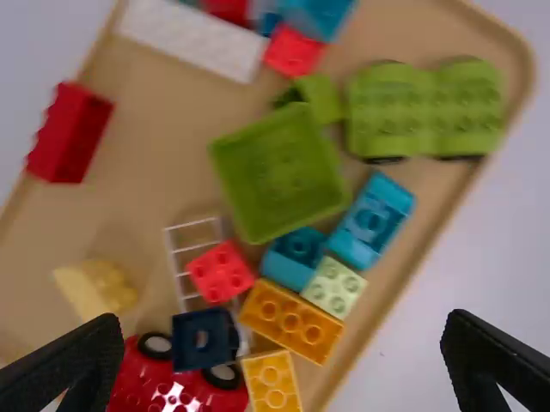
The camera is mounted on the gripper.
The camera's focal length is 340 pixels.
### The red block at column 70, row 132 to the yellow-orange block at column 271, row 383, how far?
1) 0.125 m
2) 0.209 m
2)

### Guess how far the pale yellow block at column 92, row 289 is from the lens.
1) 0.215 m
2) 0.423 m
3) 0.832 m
1)

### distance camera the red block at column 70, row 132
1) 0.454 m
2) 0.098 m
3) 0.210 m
3)

